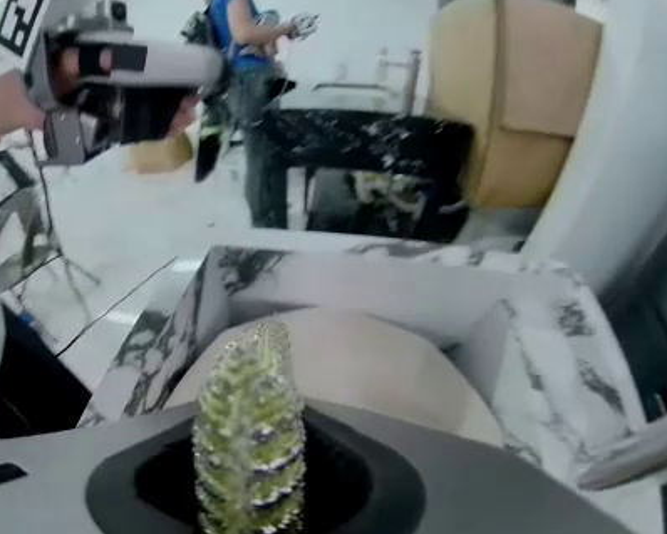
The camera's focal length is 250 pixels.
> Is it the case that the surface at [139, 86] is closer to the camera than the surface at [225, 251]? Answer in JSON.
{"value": true}
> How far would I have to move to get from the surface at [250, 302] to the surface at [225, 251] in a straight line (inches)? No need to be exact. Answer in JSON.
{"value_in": 3}
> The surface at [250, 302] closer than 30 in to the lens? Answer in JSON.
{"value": true}
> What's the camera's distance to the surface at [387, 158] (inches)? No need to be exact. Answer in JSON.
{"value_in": 25}
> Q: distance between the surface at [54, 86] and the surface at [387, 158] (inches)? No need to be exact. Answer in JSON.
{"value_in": 26}
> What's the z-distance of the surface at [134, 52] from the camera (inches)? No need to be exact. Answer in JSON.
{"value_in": 4}
